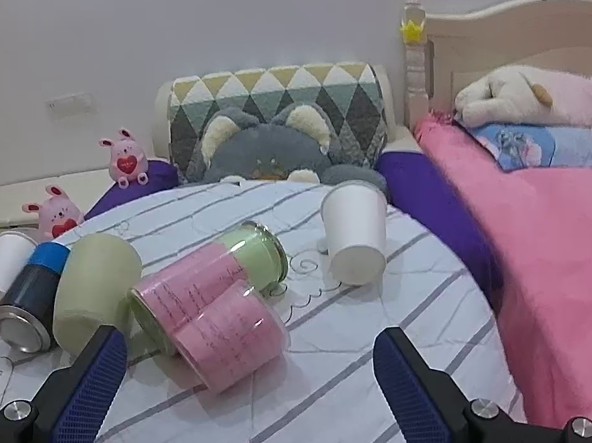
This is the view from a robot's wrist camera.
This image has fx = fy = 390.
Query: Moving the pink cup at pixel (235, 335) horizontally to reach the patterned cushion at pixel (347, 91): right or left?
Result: right
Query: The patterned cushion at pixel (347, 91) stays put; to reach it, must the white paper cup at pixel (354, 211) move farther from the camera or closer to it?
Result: farther
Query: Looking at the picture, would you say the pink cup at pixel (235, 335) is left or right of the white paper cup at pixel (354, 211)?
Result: left
